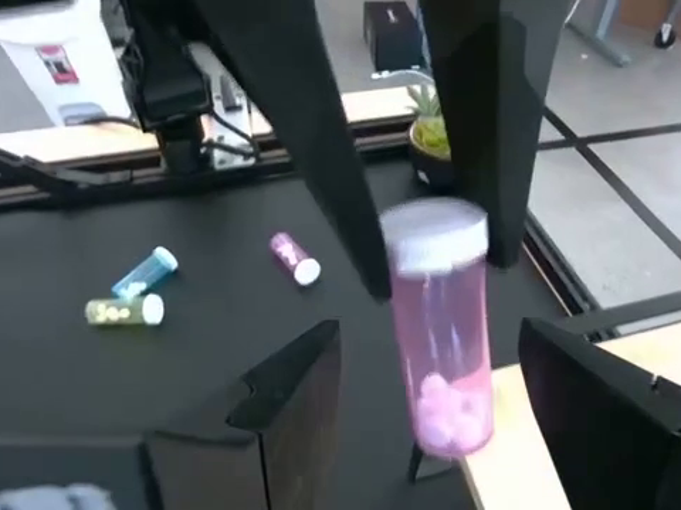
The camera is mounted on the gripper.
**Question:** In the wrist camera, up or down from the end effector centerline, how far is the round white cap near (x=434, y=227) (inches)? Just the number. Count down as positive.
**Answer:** -1

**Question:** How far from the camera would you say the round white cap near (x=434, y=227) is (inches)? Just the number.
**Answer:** 4

